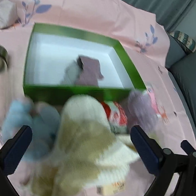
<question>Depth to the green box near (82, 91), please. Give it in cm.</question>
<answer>19.3 cm</answer>
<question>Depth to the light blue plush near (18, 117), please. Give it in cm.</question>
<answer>12.1 cm</answer>
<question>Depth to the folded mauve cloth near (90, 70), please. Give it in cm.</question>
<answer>23.5 cm</answer>
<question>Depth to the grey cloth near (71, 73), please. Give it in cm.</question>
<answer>24.3 cm</answer>
